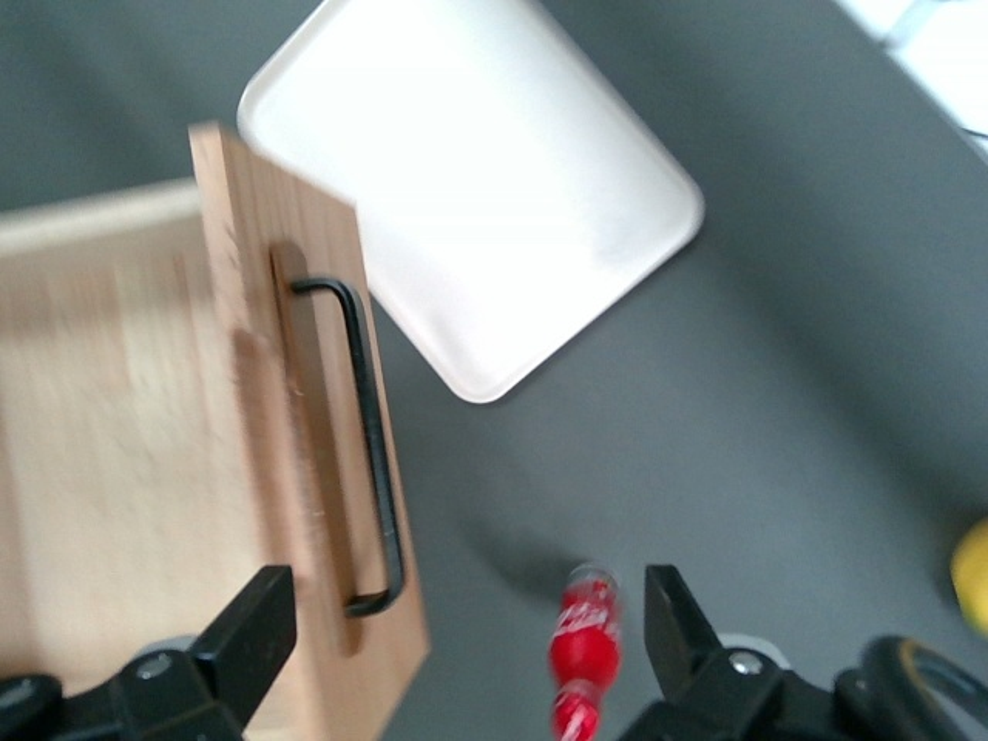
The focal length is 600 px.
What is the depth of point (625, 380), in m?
0.54
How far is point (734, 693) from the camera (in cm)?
8.8
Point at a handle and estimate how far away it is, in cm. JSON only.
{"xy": [372, 433], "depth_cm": 22.7}
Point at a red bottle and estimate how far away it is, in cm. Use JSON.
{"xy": [584, 649], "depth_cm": 42.5}
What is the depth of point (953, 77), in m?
0.48
